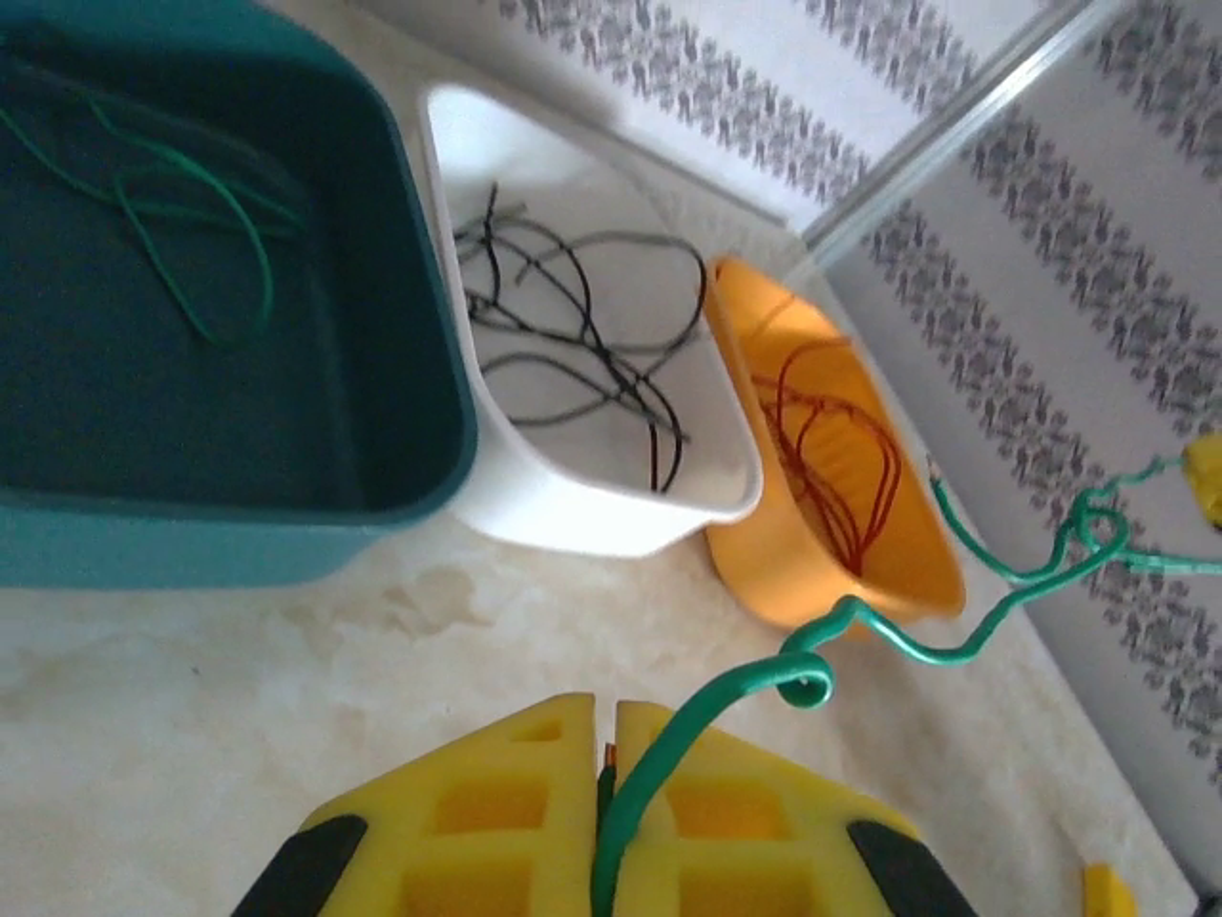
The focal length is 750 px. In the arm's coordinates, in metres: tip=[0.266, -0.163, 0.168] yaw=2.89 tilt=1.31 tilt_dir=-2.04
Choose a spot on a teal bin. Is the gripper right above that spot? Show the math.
Teal bin: pixel (411, 384)
Going straight down, the gripper lands: below the picture
Error right in the picture ≈ -0.003 m
Error up in the picture ≈ 0.169 m
Picture right, in the arm's axes = (cos(yaw), sin(yaw)) = (cos(2.89), sin(2.89)) = (-0.969, 0.249)
Picture up, in the arm's axes = (-sin(yaw), cos(yaw)) = (-0.249, -0.969)
Move = error right * picture right + error up * picture up = -0.003 * (-0.969, 0.249) + 0.169 * (-0.249, -0.969) = (-0.039, -0.165) m
Target = tip + move = (0.266, -0.163) + (-0.039, -0.165) = (0.227, -0.328) m
Distance to move = sqrt((-0.039)^2 + (-0.165)^2) = 0.170 m
Lined up (within 0.02 m)? 0.170 >= 0.02, so no
